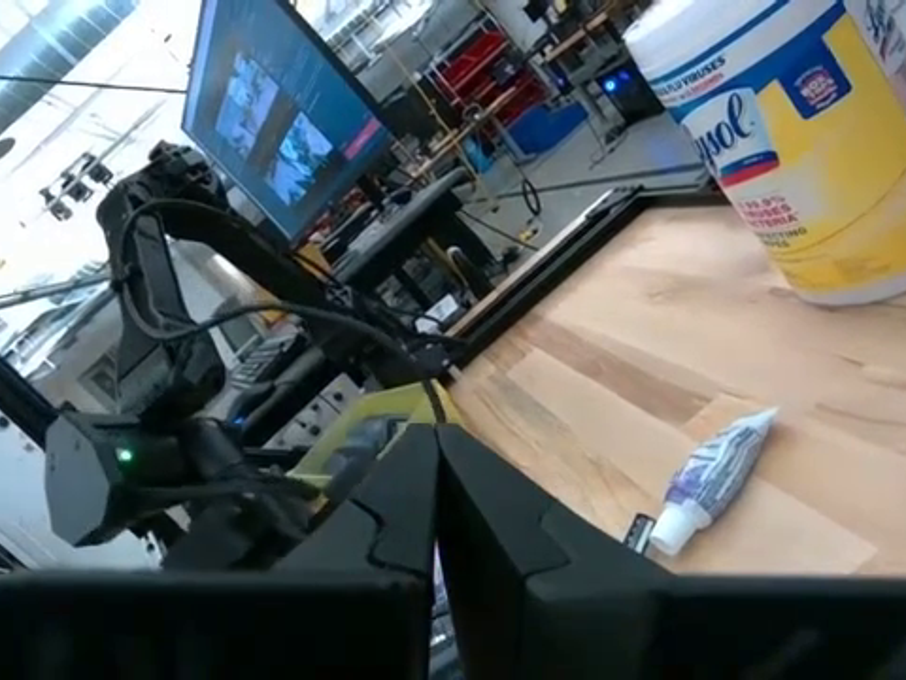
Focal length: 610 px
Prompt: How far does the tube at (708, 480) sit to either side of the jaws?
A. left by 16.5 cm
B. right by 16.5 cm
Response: B. right by 16.5 cm

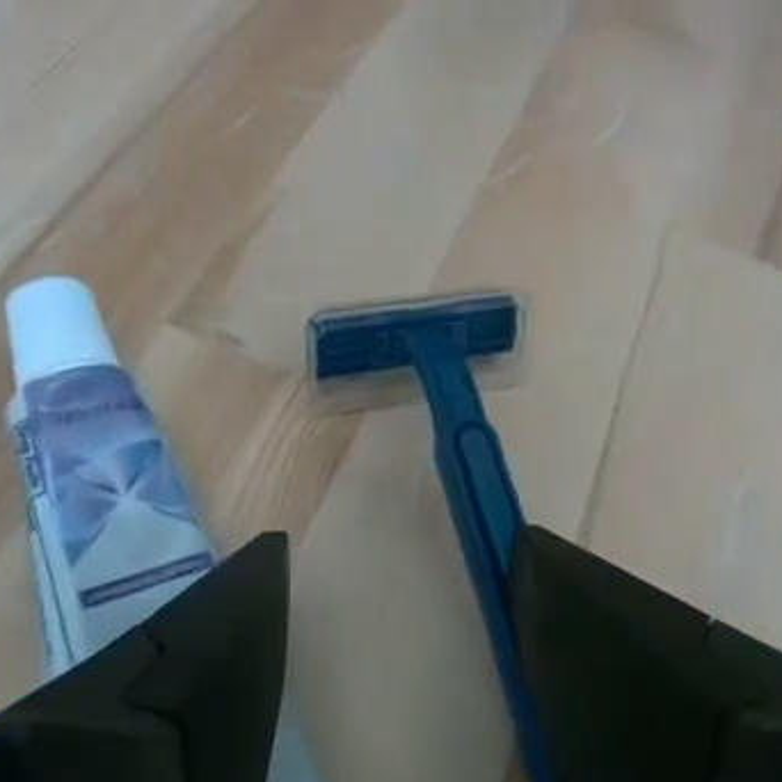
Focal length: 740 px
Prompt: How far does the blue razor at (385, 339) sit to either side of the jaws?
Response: left by 0.2 cm

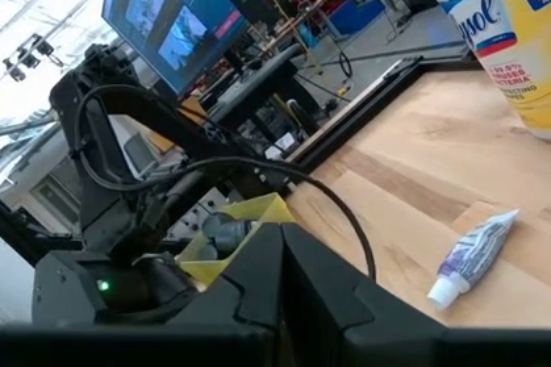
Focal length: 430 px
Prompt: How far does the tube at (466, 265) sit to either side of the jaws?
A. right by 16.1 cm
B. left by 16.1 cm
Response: A. right by 16.1 cm

